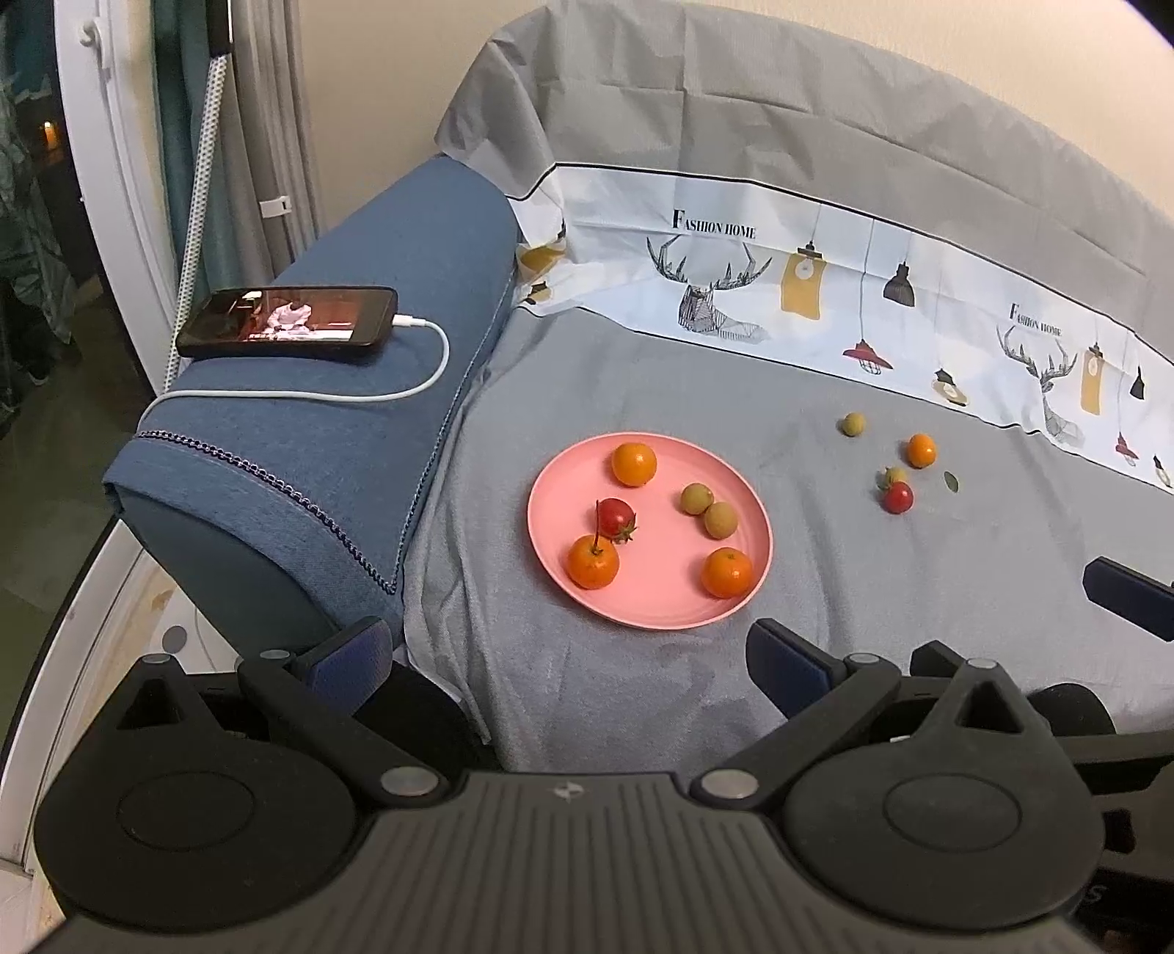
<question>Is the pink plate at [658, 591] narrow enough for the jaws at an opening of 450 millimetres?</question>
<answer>yes</answer>
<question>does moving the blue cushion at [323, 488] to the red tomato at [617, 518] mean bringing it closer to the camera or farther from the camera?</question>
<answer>farther</answer>
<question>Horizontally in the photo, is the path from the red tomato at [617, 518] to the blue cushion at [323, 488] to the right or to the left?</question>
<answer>left</answer>
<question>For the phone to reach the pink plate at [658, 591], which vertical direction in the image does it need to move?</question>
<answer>down</answer>
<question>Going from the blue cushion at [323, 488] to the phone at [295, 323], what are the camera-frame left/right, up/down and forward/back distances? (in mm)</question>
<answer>left 50 millimetres, up 115 millimetres, forward 40 millimetres</answer>
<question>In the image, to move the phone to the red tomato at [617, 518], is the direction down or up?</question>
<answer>down</answer>
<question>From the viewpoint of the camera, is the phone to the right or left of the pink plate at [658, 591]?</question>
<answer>left</answer>
